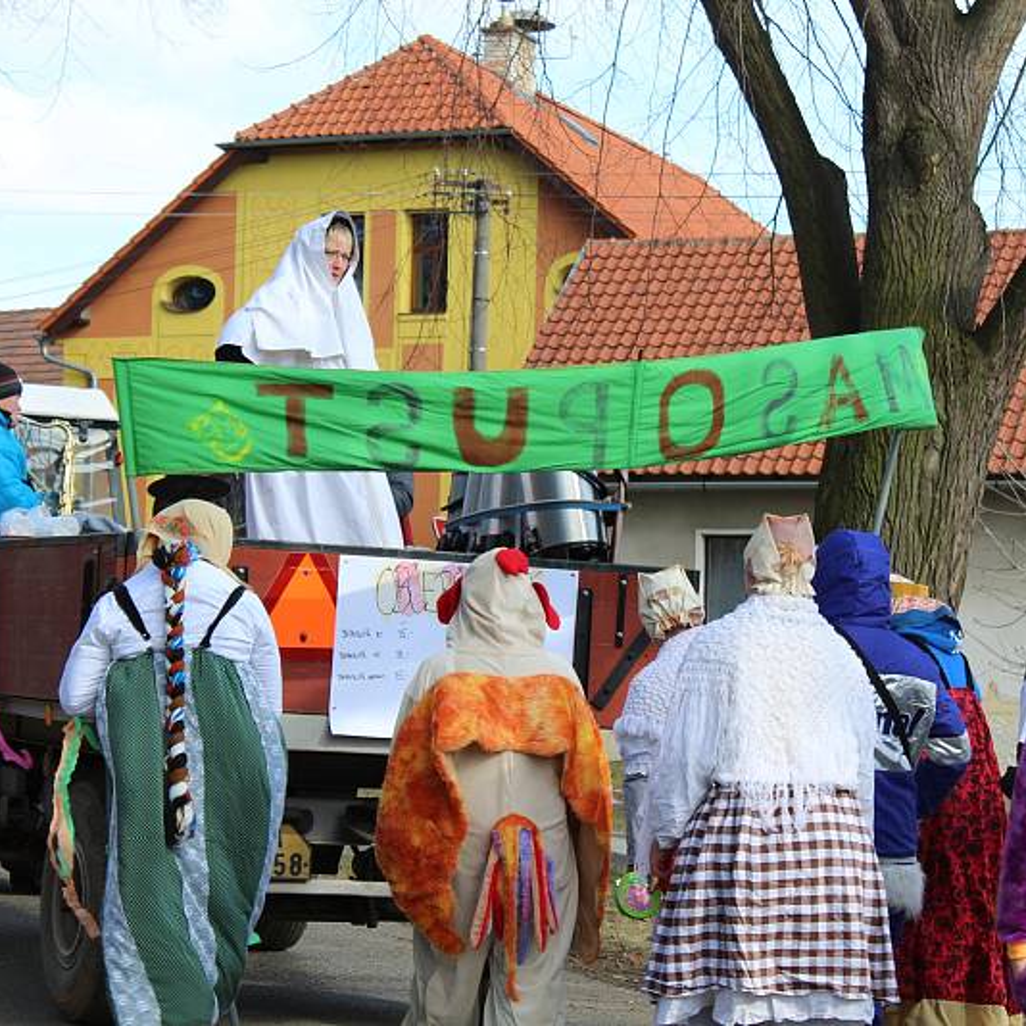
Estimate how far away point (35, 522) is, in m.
9.453
